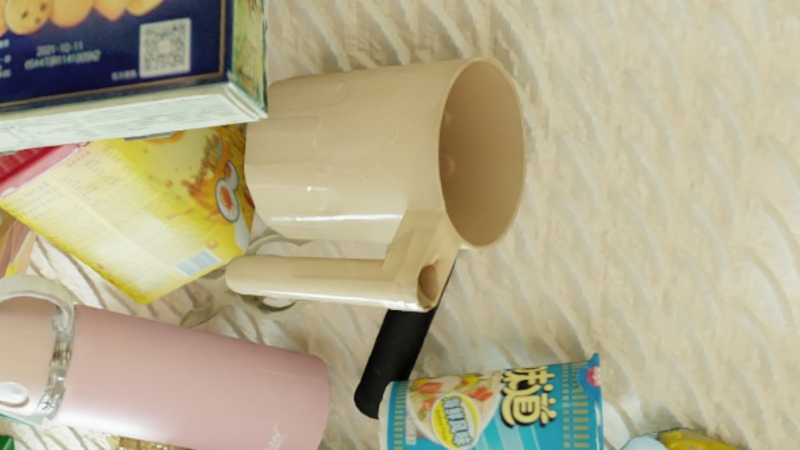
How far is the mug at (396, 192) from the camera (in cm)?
54.4
